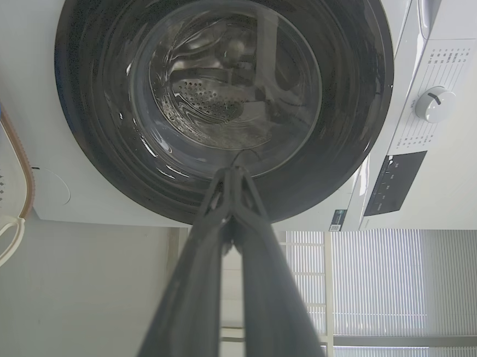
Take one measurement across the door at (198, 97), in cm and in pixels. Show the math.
Actual size ≈ 49.1 cm
Endpoints: (59, 97), (389, 97)
Size in pixels = 389 - 59 = 330 px
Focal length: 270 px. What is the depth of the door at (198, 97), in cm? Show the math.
Distance from the camera = focal length × actual size / size in pixels = 270 × 49.1 / 330 = 40.2 cm
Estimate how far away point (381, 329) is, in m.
1.798
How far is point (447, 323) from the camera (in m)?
1.761
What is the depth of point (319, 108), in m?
0.430
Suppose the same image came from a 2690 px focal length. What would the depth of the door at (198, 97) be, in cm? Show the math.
Distance from the camera = focal length × actual size / size in pixels = 2690 × 49.1 / 330 = 400.2 cm
